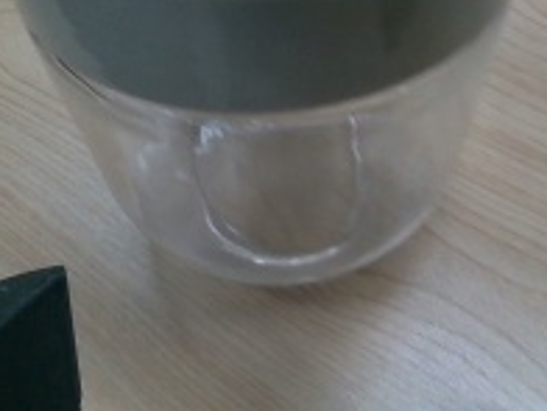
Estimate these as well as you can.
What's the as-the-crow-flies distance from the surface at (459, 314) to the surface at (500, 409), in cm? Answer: About 2.3 cm.
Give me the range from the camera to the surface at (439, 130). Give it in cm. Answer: About 16.1 cm.
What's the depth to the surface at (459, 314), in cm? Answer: About 13.4 cm.
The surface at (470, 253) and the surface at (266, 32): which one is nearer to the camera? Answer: The surface at (266, 32).
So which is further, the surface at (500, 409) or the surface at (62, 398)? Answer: The surface at (500, 409).
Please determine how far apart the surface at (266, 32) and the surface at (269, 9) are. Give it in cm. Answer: About 0.3 cm.
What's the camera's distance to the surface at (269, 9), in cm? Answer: About 6.6 cm.
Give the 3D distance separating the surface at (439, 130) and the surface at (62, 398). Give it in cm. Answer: About 11.7 cm.
